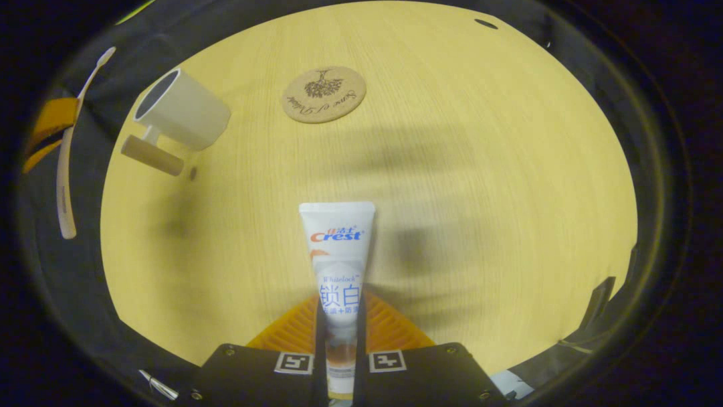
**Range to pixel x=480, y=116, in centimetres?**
17.2 cm

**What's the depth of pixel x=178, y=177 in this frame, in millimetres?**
201 mm

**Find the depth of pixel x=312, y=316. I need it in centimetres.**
10.5 cm

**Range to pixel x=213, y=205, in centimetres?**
18.4 cm

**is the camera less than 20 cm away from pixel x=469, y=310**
Yes

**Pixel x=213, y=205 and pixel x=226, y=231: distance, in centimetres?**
3.8 cm

